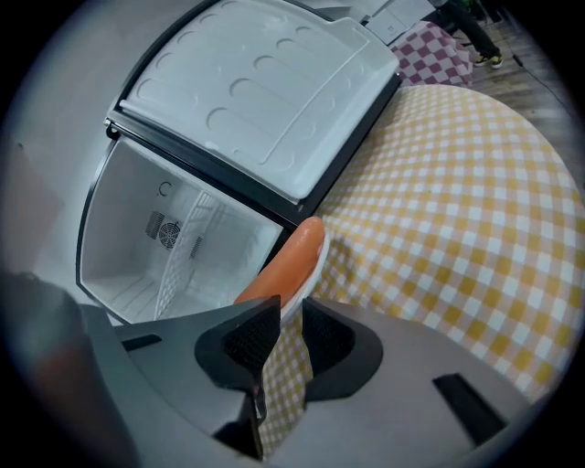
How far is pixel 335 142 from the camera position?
0.499 ft

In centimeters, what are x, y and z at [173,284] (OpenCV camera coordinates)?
(-33.3, 14.8, 30.0)

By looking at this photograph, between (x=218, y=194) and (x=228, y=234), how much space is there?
0.23 metres

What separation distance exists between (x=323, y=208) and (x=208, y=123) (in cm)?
23.3

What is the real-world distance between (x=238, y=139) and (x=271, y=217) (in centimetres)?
14.4

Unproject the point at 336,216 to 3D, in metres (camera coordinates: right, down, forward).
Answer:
(0.070, -0.025, 0.212)

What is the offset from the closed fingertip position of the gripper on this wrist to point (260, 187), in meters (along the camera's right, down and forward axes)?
(-0.041, -0.117, 0.088)

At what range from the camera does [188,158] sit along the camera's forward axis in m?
0.16

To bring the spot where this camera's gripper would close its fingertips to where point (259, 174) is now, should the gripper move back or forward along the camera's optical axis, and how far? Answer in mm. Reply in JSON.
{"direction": "forward", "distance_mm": 38}

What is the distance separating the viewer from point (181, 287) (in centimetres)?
37.5

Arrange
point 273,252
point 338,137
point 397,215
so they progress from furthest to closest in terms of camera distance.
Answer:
point 273,252 → point 338,137 → point 397,215

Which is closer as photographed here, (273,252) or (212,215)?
(273,252)

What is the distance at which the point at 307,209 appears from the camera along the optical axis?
0.22 m

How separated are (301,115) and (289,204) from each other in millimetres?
138

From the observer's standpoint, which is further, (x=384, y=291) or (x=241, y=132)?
(x=241, y=132)

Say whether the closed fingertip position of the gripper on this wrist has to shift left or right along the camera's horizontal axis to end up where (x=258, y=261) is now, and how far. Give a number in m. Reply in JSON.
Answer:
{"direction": "left", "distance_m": 0.066}

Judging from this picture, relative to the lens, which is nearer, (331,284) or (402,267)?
(402,267)

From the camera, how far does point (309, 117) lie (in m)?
0.17

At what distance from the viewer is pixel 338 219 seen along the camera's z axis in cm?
20.4

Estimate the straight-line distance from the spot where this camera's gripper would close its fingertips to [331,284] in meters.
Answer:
0.08

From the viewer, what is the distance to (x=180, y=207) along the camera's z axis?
36.6 cm

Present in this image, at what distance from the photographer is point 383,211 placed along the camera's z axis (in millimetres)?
139

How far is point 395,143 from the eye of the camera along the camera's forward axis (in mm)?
156

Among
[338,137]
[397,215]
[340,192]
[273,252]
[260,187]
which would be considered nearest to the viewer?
[397,215]

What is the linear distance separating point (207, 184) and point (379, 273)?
28.4cm

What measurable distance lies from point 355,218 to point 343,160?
0.329ft

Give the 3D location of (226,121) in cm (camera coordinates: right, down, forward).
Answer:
(-9.2, -15.4, 15.1)
